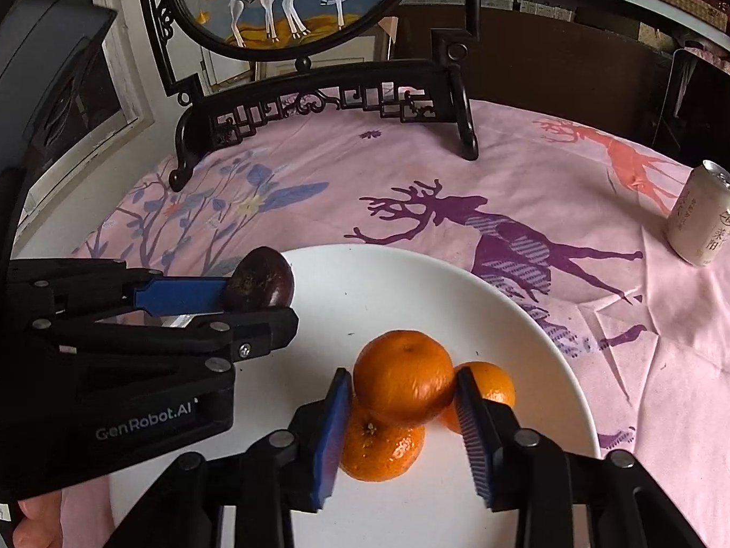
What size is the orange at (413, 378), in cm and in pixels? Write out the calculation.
Physical span ≈ 3.4 cm
Edge pixels: (353, 378), (454, 378)
Span in pixels = 454 − 353 = 101 px
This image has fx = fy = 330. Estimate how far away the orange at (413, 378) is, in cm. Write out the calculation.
Distance = focal length × physical span / span in pixels = 330 × 3.4 / 101 = 11.1 cm
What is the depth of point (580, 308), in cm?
19.3
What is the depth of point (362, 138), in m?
0.360
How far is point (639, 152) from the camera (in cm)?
35.1
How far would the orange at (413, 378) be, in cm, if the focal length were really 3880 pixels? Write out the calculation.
Distance = focal length × physical span / span in pixels = 3880 × 3.4 / 101 = 130.6 cm
